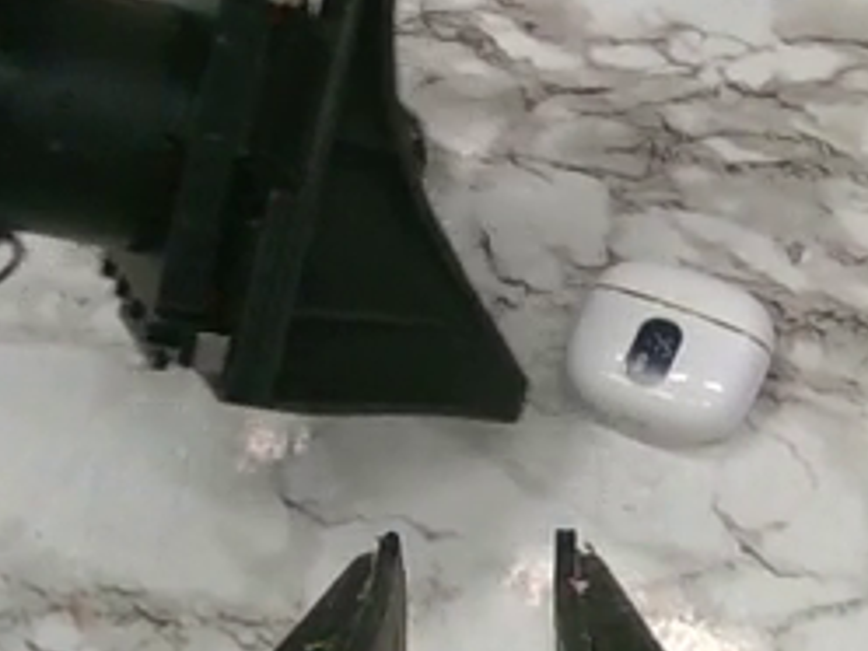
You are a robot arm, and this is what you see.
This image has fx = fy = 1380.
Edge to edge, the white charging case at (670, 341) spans 5 centimetres.
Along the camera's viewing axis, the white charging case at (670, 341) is 36 centimetres out.
